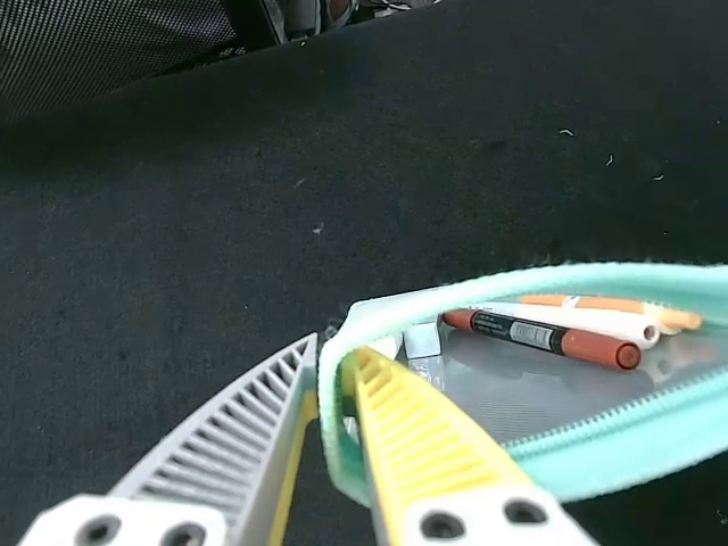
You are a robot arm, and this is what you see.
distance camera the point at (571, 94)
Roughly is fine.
0.36 metres.
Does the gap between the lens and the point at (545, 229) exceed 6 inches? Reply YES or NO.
YES.
